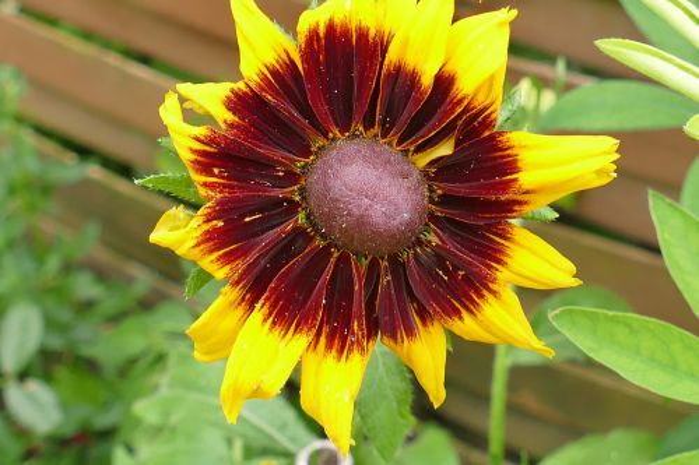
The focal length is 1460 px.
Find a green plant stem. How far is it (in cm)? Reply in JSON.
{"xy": [498, 404], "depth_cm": 35.7}
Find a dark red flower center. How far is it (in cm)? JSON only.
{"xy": [366, 197], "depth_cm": 28.0}
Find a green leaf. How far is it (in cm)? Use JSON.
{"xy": [206, 408], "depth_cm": 38.8}
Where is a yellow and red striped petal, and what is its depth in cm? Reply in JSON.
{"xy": [339, 353], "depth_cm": 27.7}
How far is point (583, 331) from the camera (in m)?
0.277
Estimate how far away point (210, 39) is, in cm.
53.1
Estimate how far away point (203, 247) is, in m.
0.274
